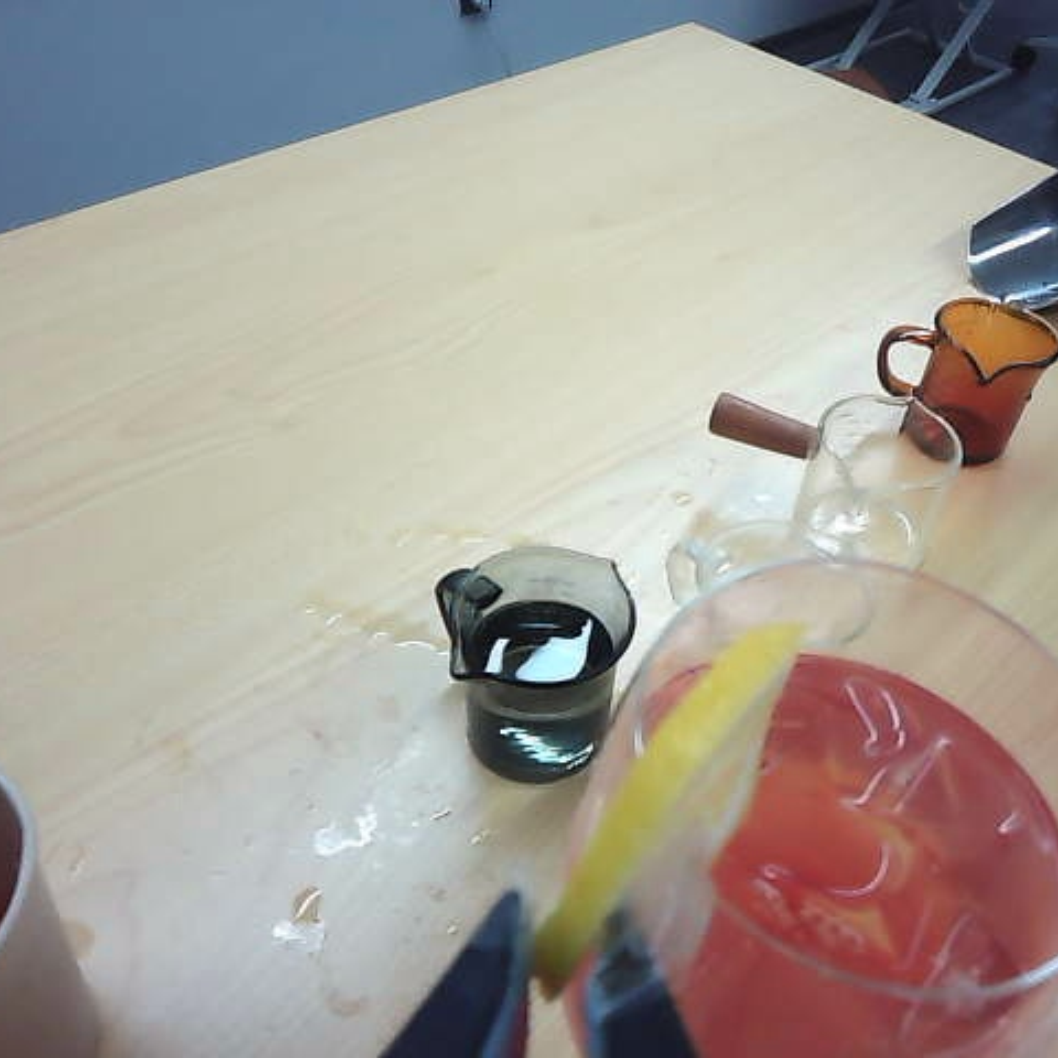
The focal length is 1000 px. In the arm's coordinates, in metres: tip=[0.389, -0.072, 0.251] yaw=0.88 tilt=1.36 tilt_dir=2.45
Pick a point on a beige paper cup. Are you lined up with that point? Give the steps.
Beige paper cup: pixel (12, 992)
Where the gripper would land if it went straight down: (562, 932)
Gap right in the image ≈ -0.126 m
Gap up in the image ≈ 0.046 m, after correcting for the viewing angle (in raw pixels, the point is below the landing spot)
Image right, in the arm's axes = (cos(yaw), sin(yaw)) = (cos(0.88), sin(0.88)) = (0.637, 0.771)
Image up, in the arm's axes = (-sin(yaw), cos(yaw)) = (-0.771, 0.637)
Move = gap right × image right + gap up × image up = -0.126 × (0.637, 0.771) + 0.046 × (-0.771, 0.637) = (-0.116, -0.068) m
Target = tip + move = (0.389, -0.072) + (-0.116, -0.068) = (0.273, -0.140) m
Length of the move = √((-0.116)² + (-0.068)²) = 0.134 m
Lined up (within 0.02 m)? 0.134 ≥ 0.02, so no
